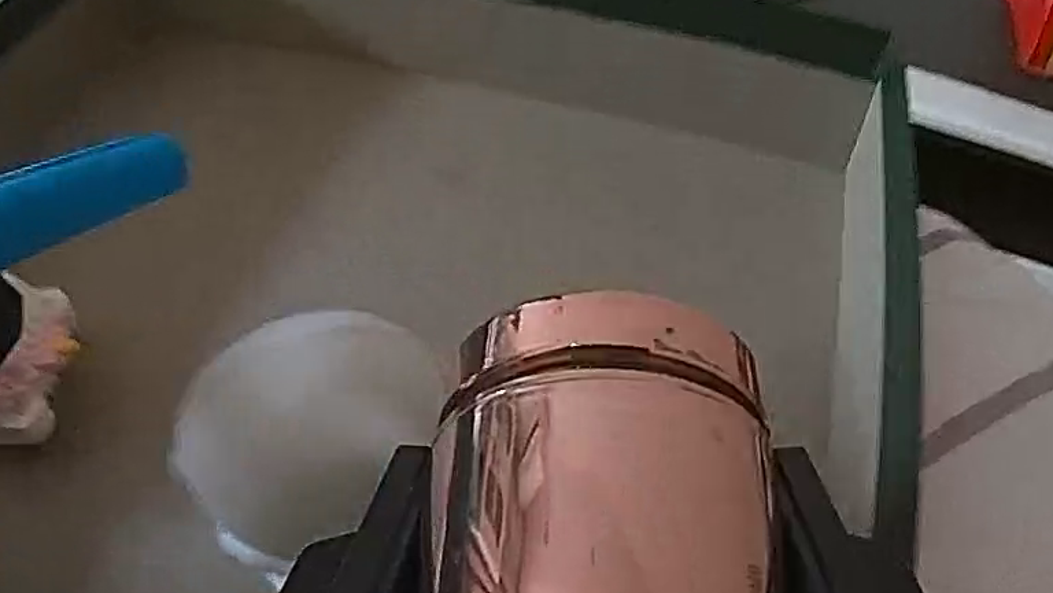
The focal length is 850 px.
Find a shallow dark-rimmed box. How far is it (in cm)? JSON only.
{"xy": [417, 132], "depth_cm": 26.1}
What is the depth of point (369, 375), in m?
0.13
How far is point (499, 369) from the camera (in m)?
0.10
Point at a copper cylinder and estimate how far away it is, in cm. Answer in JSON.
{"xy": [599, 541], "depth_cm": 8.3}
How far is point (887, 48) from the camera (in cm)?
23.0
